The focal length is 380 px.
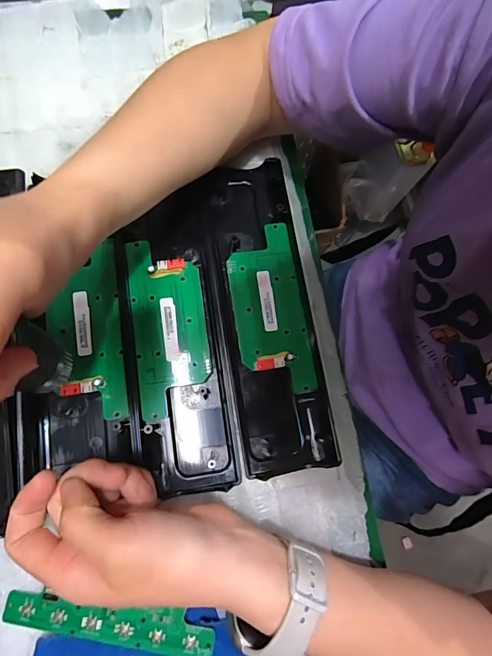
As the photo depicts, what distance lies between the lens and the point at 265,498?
277 mm

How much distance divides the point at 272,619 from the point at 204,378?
0.151m

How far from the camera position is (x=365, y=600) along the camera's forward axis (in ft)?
0.728

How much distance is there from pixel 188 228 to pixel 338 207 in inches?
32.24

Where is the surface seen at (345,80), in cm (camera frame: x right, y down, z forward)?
(6.2, -15.4, 23.6)

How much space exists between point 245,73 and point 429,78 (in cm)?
11.6

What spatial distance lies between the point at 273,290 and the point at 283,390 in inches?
3.12

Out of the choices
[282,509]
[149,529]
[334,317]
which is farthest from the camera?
[334,317]

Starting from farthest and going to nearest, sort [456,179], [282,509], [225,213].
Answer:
[225,213] > [282,509] > [456,179]

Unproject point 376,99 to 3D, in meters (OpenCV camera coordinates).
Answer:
(0.081, -0.141, 0.236)

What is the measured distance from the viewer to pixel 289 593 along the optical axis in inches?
7.79

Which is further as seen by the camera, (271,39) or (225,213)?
(225,213)

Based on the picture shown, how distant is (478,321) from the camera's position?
264 mm

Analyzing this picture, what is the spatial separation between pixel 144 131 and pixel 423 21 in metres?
0.165

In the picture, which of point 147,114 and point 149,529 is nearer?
point 149,529

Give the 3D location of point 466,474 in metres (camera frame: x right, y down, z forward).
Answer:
(0.233, 0.154, 0.402)

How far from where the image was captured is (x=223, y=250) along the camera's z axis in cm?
31.6

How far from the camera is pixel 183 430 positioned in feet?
0.924

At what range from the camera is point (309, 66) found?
0.819ft

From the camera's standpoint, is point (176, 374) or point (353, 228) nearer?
point (176, 374)

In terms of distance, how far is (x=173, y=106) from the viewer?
0.223 metres

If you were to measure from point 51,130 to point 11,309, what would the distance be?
28.6 centimetres

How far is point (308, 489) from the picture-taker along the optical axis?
28.3 cm
